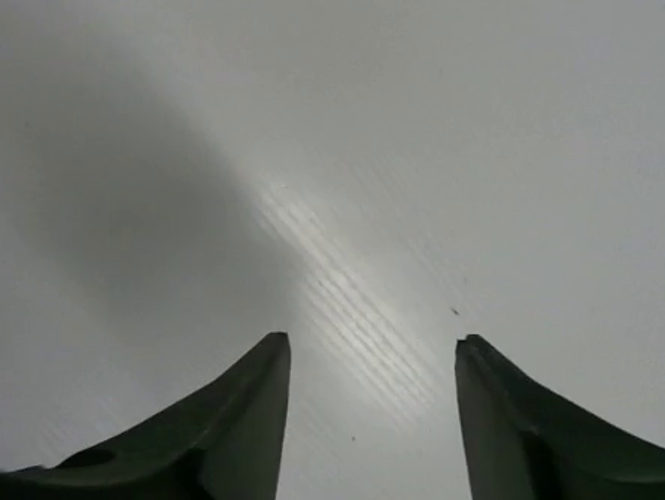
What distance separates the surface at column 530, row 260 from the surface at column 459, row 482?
~136 mm
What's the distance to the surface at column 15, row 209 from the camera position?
It's roughly 290 mm from the lens.
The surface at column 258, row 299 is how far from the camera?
It's roughly 310 mm from the lens.
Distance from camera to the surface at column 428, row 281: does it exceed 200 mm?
yes
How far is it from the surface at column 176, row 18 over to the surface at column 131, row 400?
~192 mm
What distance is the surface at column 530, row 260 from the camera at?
I'd say 334 mm.
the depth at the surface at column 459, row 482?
It's about 335 mm away.
